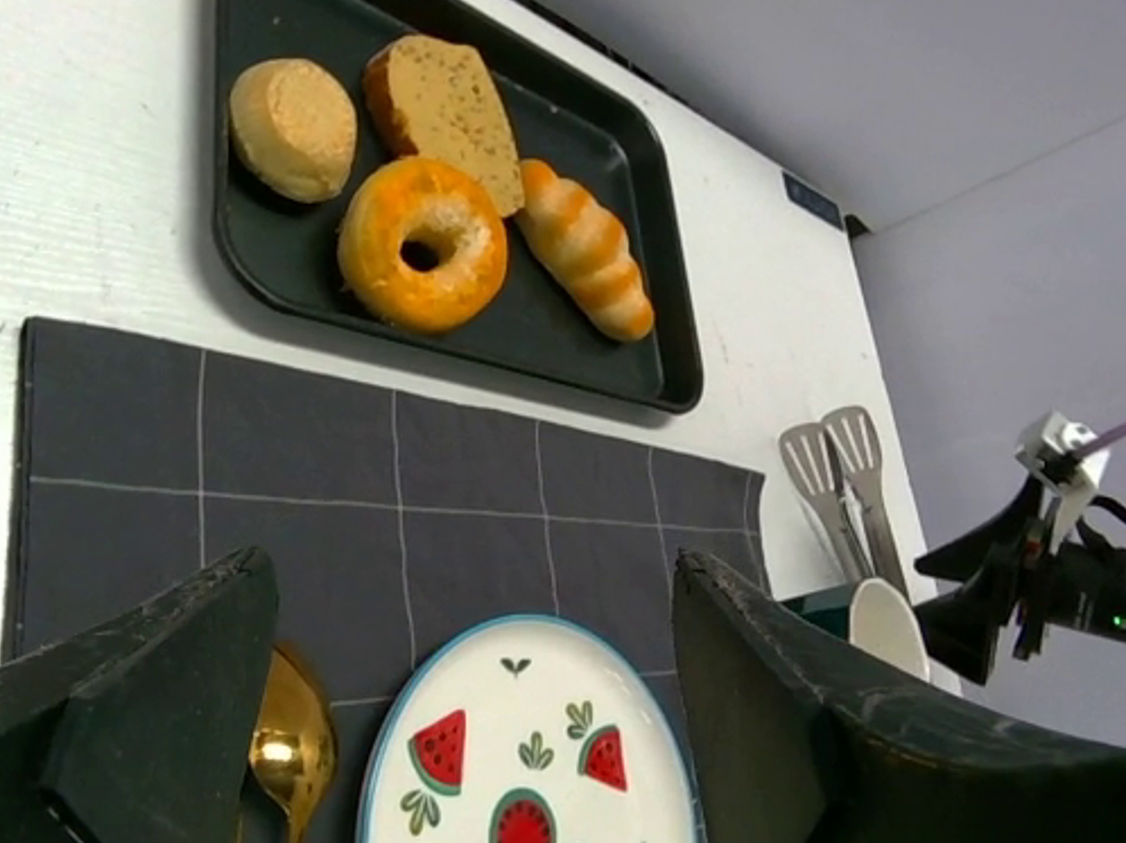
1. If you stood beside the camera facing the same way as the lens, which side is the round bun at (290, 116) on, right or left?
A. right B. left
B
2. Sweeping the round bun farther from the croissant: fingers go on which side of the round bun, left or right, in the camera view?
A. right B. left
A
